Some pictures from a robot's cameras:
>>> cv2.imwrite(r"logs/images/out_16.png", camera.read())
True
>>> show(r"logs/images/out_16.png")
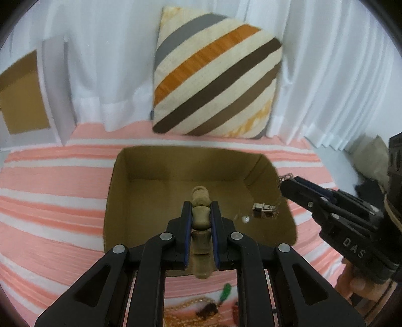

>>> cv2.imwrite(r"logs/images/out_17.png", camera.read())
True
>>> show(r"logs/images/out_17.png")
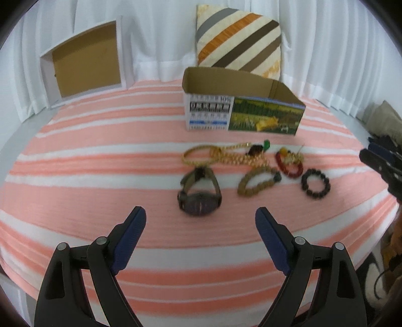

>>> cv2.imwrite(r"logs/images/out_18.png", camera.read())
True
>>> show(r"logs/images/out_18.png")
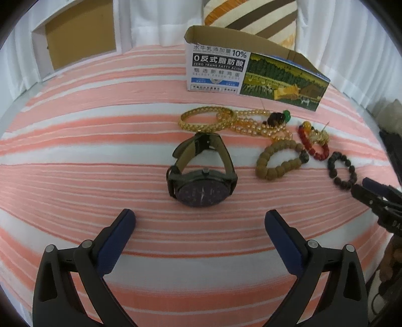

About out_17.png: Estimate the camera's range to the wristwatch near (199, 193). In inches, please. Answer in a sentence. The distance between the lens and the wristwatch near (199, 193) is 6.6 inches.
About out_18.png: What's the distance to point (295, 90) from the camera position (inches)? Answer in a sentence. From where the picture was taken, point (295, 90) is about 8.4 inches away.
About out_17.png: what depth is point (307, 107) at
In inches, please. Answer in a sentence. Point (307, 107) is at a depth of 21.1 inches.
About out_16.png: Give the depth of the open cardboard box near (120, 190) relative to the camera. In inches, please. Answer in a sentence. The open cardboard box near (120, 190) appears at a camera distance of 9.1 inches.
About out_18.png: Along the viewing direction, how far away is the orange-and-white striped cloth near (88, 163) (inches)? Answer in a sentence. The estimated depth of the orange-and-white striped cloth near (88, 163) from the camera is 5.3 inches.
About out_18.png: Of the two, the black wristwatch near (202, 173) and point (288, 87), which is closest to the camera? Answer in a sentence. Comparing the black wristwatch near (202, 173) and point (288, 87), the smaller distance from the camera belongs to the black wristwatch near (202, 173).
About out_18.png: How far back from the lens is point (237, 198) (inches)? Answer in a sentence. The camera sees point (237, 198) at a depth of 5.1 inches.
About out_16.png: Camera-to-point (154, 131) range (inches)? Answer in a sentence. The depth at point (154, 131) is 17.1 inches.
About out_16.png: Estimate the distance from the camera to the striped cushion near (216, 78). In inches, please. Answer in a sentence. From where the picture was taken, the striped cushion near (216, 78) is about 13.5 inches away.
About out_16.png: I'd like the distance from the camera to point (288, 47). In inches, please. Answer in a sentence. The distance between the lens and point (288, 47) is 13.1 inches.
